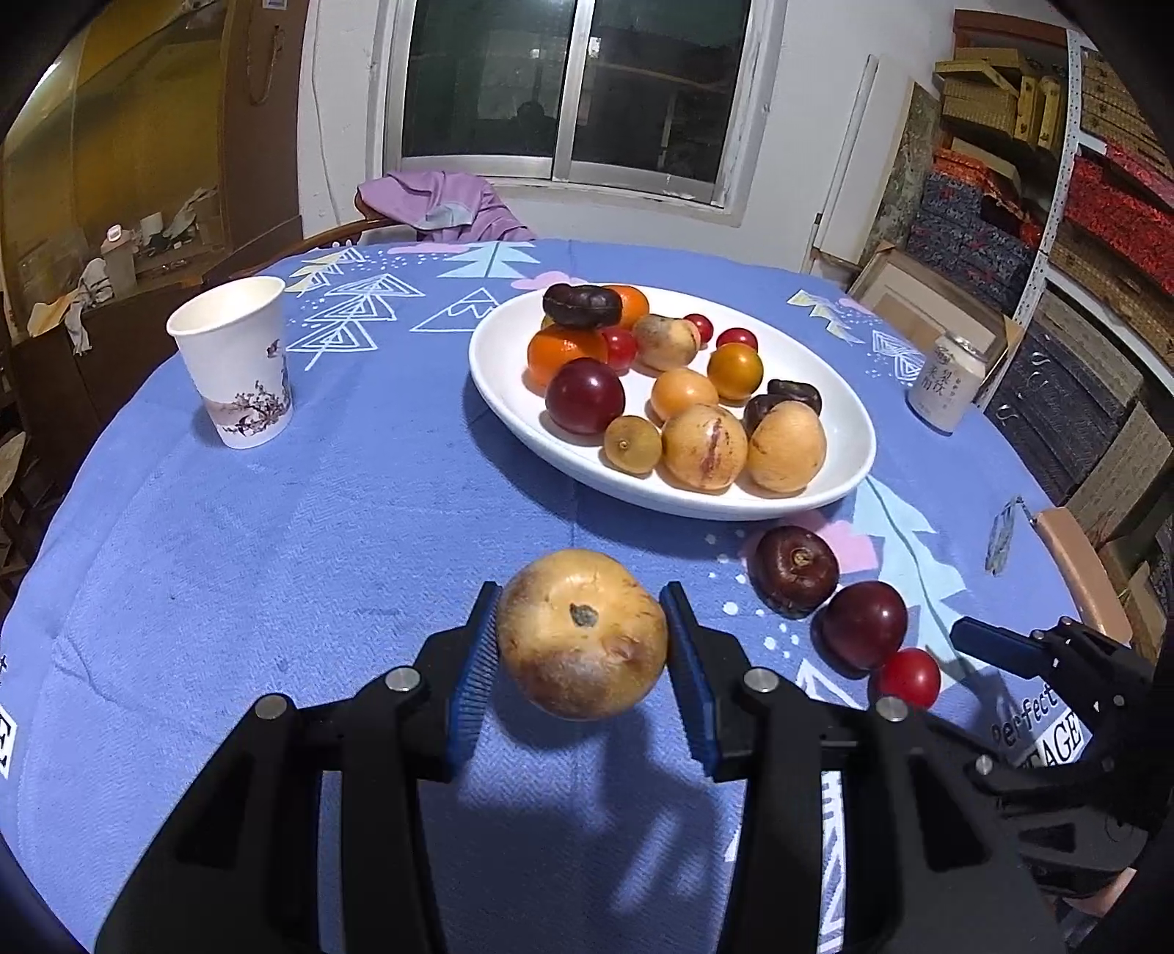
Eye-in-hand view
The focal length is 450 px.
What's the camera depth reading for the tan round fruit at (580, 630) (cm)?
=> About 10 cm
Tell me if the red fruit at (585, 395) would slide into a 2 cm opening without touching the sides. (Y/N)
=> N
How far from the paper cup at (226, 332) is the tan round fruit at (580, 630) (cm)?
=> About 21 cm
i need the depth for the white plate
I need it in cm.
=> About 27 cm
